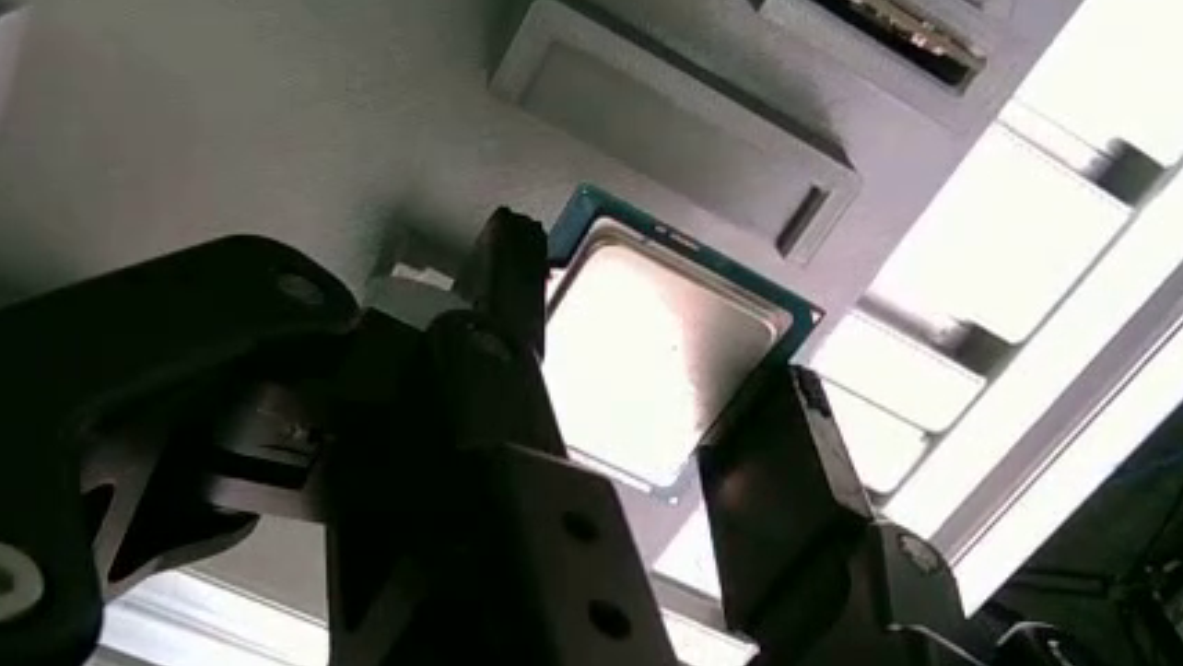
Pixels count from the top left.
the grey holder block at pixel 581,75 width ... 1.7 centimeters
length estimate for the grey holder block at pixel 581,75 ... 5.7 centimeters
